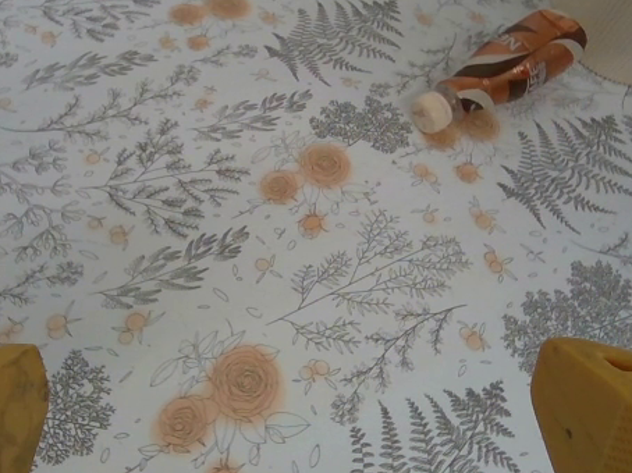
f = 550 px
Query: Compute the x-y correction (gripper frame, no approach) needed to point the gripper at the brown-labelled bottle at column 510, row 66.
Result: Right by 0.183 metres, down by 0.045 metres.
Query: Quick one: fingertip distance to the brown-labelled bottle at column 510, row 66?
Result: Roughly 0.413 metres.
